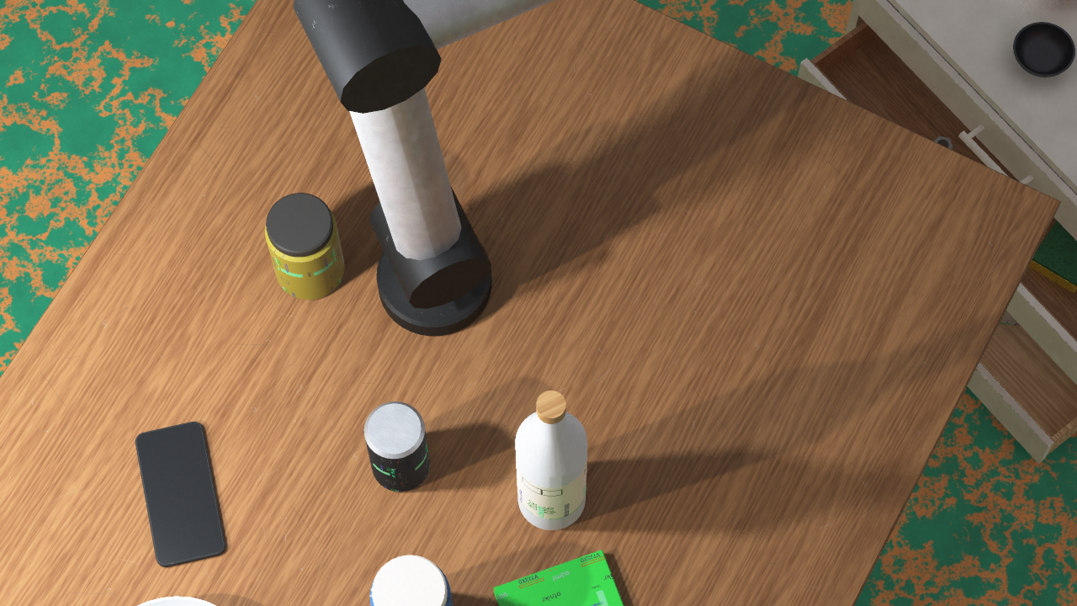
Q: What distance is there between the phone at column 180, row 494 and the bottle at column 551, row 465?
A: Looks like 46cm.
Q: Distance of the can at column 397, row 446 from the lens?
A: Approximately 256cm.
Q: The phone at column 180, row 494 is how far from the camera?
A: Its depth is about 266cm.
Q: How far does the jar at column 305, row 246 lie from the point of view of this shot?
A: 264cm, roughly.
Q: I need the actual distance from the can at column 397, row 446 to point column 369, row 431, not the on-screen one.
A: They're about 4cm apart.
